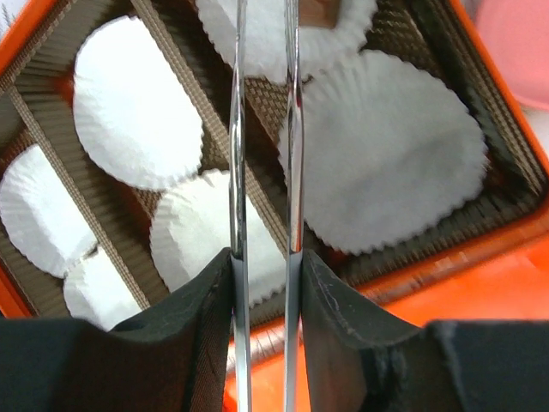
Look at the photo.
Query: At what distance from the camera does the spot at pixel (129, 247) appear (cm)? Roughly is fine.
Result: 23 cm
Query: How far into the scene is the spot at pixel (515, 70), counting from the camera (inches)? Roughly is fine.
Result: 6 in
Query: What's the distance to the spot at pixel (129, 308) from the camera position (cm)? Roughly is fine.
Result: 29 cm
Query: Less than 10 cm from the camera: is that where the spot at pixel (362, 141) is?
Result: no
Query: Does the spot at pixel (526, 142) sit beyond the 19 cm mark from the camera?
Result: no
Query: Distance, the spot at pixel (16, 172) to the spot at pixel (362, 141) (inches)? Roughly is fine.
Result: 10 in
